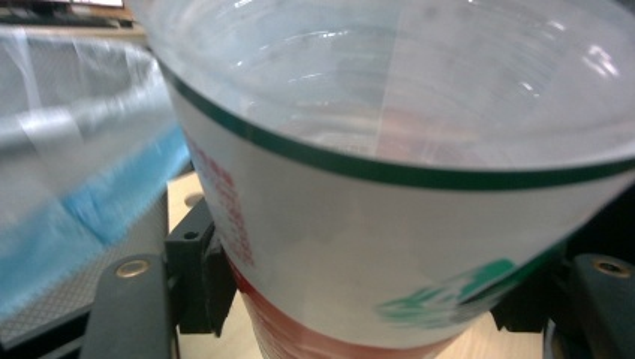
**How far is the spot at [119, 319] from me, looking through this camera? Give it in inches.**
2.2in from the camera.

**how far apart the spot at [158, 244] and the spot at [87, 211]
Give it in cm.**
That's roughly 11.2cm.

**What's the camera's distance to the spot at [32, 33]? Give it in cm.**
Approximately 25.0cm.

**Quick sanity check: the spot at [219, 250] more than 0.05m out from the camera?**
yes

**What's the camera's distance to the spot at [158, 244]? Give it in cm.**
Roughly 23.6cm.

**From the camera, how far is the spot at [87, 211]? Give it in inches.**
Roughly 5.2in.

